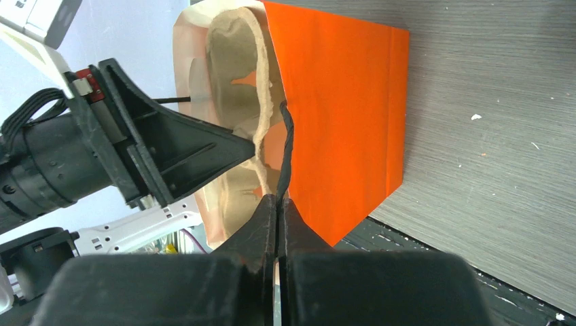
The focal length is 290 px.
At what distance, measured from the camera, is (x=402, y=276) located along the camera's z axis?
0.033m

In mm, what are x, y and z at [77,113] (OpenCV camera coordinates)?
(-119, -31, 168)

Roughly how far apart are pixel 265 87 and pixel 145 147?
0.086 meters

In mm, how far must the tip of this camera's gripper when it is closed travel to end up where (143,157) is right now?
97

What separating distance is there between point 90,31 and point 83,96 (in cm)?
54.1

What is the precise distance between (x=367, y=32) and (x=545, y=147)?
23.3 centimetres

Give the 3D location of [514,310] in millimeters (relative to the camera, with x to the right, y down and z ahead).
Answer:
(296, 184, 373)

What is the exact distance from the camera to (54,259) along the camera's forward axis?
382mm

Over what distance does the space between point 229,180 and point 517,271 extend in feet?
1.213

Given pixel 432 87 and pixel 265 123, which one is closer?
pixel 265 123

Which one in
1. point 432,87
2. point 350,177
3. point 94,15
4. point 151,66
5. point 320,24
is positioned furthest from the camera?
point 151,66

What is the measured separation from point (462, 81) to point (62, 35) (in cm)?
38.7

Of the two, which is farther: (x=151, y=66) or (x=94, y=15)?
(x=151, y=66)

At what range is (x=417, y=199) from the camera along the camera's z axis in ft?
1.378

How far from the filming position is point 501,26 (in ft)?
1.018

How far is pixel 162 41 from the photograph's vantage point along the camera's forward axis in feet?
2.277

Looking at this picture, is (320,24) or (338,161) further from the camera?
(338,161)

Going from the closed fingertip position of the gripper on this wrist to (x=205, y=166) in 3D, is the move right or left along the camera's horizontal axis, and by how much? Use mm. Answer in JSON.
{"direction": "left", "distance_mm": 56}

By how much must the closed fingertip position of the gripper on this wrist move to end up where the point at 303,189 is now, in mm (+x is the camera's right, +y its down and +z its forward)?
(18, -1, 74)

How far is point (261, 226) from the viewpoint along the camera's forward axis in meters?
0.101

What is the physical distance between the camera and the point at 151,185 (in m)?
0.192

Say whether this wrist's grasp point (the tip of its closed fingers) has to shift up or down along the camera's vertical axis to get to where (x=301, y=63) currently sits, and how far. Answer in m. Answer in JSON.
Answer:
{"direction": "up", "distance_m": 0.090}

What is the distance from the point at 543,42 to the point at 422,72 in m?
0.116

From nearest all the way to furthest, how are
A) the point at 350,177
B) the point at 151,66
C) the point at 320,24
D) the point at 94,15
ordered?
the point at 320,24 → the point at 350,177 → the point at 94,15 → the point at 151,66

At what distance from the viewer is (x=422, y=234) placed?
0.430 metres

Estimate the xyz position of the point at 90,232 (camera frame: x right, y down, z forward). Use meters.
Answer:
(-0.277, 0.094, 0.416)

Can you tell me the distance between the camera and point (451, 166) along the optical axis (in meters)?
0.379
